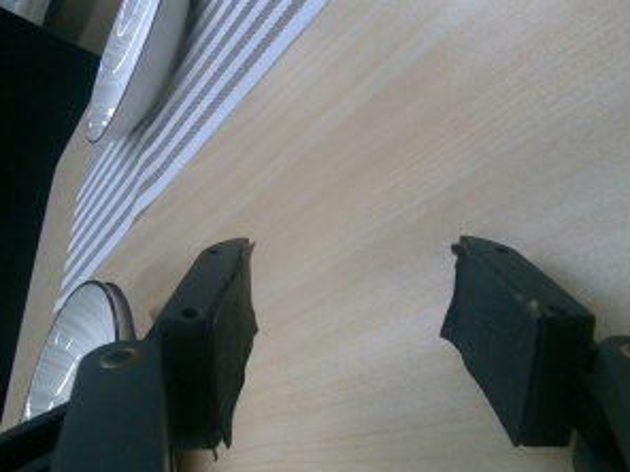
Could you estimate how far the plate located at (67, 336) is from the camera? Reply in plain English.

The image puts the plate located at (67, 336) at a depth of 11 inches.

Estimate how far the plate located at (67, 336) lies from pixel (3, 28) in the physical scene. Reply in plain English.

A string stretched from pixel (3, 28) to the plate located at (67, 336) would measure 54 inches.

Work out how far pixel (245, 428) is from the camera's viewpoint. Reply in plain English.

Pixel (245, 428) is at a depth of 7 inches.

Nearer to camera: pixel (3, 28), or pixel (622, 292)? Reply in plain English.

Pixel (3, 28) and pixel (622, 292) differ in depth, and the closer of them is pixel (622, 292).

